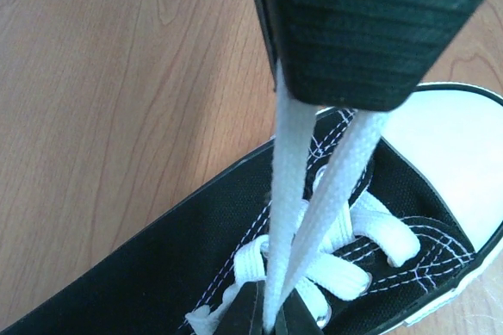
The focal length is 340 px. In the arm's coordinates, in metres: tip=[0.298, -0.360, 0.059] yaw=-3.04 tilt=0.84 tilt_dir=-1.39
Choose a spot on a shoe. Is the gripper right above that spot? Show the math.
Shoe: at (444, 192)
Going straight down, the gripper lands at: (269, 304)
Offset right in the image ≈ 0.058 m
Offset up in the image ≈ 0.034 m
Image right, in the arm's axes = (cos(yaw), sin(yaw)) = (cos(-3.04), sin(-3.04)) = (-0.995, -0.101)
Image up, in the arm's axes = (-sin(yaw), cos(yaw)) = (0.101, -0.995)
Move = offset right * image right + offset up * image up = 0.058 * (-0.995, -0.101) + 0.034 * (0.101, -0.995) = (-0.054, -0.040) m
Goal = tip + move = (0.298, -0.360) + (-0.054, -0.040) = (0.244, -0.400) m
Length of the move = sqrt((-0.054)^2 + (-0.040)^2) = 0.067 m
Lined up (within 0.02 m)? 0.067 >= 0.02, so no
